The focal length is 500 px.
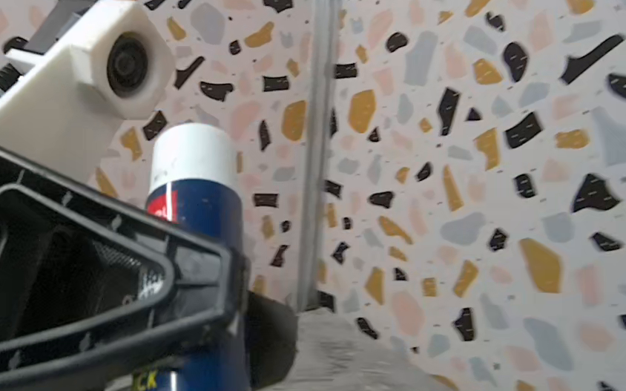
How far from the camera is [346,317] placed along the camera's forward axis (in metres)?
0.90

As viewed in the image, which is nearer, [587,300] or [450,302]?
[587,300]

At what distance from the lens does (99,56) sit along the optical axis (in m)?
0.15

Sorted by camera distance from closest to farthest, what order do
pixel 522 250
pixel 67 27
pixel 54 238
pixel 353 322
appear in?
1. pixel 54 238
2. pixel 67 27
3. pixel 522 250
4. pixel 353 322

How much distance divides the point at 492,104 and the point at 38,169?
2.120 feet

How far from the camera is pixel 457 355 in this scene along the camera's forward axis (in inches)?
29.38

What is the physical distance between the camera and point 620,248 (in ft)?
1.98

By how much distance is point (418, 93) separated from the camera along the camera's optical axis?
0.76 metres

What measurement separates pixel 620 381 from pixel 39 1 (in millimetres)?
782

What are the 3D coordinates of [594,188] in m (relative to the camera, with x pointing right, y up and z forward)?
(0.281, 0.007, 0.615)

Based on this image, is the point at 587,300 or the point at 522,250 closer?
the point at 587,300

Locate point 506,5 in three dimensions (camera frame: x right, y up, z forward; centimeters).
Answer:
(21.7, 21.3, 66.8)

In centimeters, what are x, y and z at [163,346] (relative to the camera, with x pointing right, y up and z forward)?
(-2.9, -2.7, 9.2)

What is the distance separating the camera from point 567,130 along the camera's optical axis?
630mm

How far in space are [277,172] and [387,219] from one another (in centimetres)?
19.5

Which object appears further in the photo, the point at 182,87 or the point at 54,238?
the point at 182,87

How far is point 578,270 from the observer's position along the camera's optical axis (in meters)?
0.63

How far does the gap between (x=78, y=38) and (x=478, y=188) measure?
0.62m

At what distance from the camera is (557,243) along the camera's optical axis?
646mm

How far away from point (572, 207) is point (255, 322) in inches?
23.18

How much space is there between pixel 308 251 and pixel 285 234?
0.06 metres

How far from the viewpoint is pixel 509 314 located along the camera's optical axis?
692 millimetres

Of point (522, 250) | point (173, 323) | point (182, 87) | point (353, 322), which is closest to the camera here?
point (173, 323)
